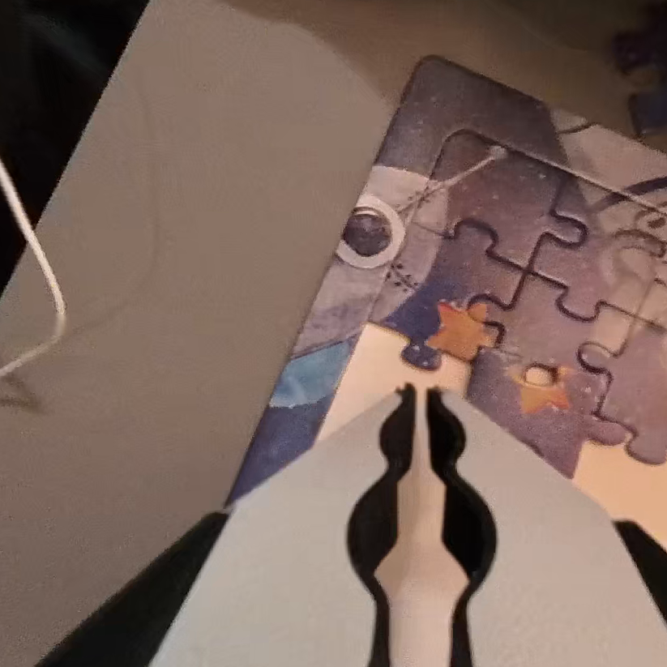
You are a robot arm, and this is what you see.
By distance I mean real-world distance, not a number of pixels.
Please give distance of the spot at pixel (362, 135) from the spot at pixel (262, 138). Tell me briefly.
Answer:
They're about 1.0 inches apart.
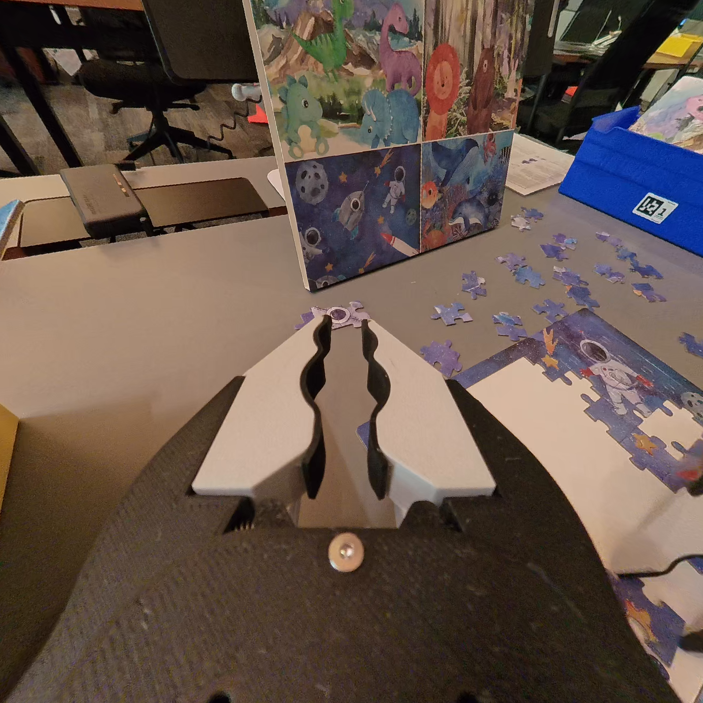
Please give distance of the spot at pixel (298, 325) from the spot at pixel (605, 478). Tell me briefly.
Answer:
They're about 10.4 inches apart.
